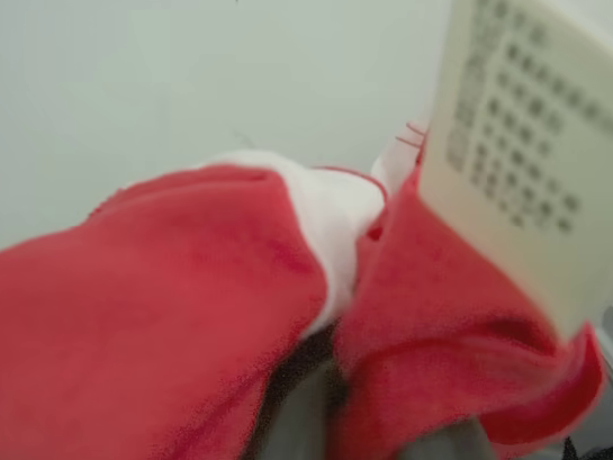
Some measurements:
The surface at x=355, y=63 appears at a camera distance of 28 inches.
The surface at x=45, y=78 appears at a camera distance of 20 inches.
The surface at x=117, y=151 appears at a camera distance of 23 inches.
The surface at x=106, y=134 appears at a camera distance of 22 inches.
